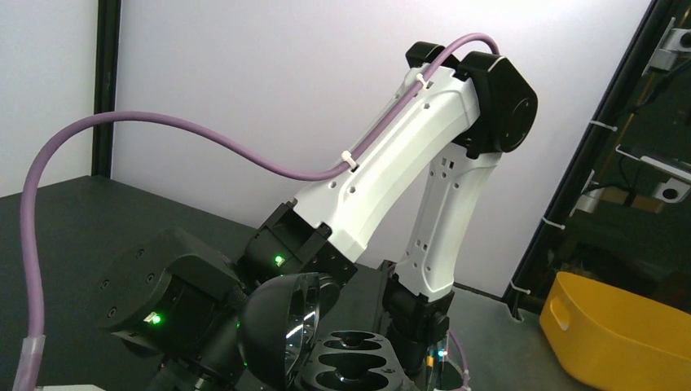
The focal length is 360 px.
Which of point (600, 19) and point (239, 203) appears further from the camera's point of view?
point (239, 203)

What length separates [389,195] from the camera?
29.6 cm

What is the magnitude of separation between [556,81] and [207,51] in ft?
2.275

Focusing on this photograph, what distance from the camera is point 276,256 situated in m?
0.272

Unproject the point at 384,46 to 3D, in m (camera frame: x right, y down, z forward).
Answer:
(0.069, -0.291, 0.678)

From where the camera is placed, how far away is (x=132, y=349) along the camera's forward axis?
0.223 m

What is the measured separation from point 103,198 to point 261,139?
34.9 cm

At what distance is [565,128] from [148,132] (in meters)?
0.887

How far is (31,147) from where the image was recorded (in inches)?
27.03

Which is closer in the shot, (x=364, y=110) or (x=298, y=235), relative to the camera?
(x=298, y=235)

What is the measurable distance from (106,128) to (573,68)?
997mm

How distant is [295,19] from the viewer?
0.692 m

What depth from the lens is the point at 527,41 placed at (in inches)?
25.09

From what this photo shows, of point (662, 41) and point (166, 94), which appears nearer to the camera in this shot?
point (662, 41)

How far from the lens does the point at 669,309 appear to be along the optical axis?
70.2 centimetres

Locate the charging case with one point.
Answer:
[351, 362]

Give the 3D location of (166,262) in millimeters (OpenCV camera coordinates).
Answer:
(-106, 38, 205)

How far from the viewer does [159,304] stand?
0.200m
